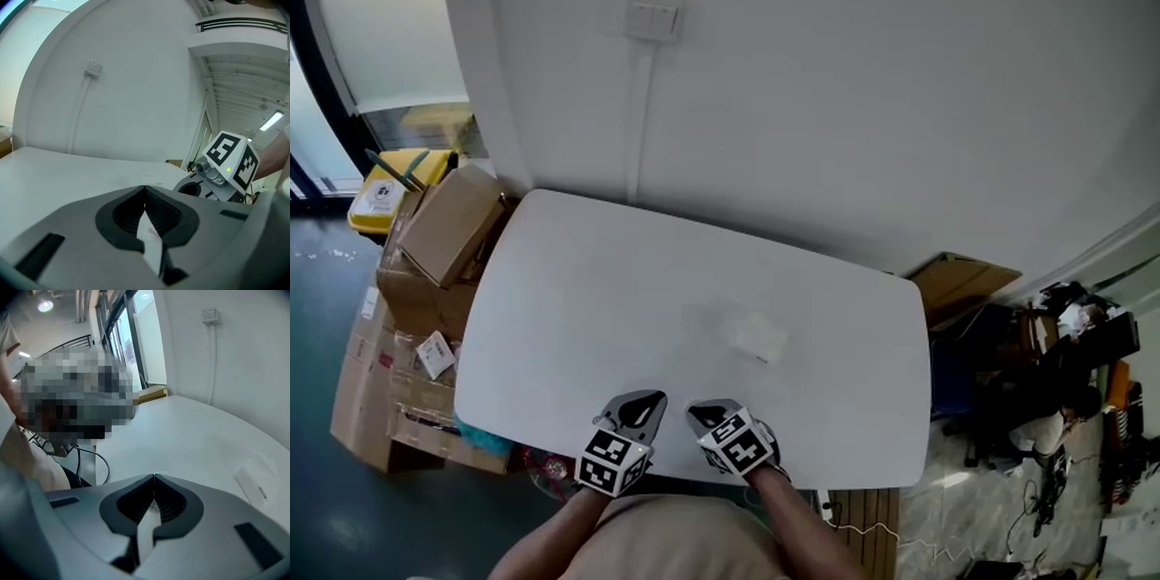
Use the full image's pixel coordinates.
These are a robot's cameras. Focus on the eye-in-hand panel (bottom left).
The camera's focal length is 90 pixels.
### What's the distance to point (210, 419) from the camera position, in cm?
about 28.7 cm

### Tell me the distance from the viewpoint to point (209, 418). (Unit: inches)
about 11.4 in

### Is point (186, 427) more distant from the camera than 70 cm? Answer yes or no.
no

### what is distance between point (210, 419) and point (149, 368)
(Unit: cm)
about 131.6 cm

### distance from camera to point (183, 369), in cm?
about 43.9 cm

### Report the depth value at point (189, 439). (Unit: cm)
about 24.7 cm

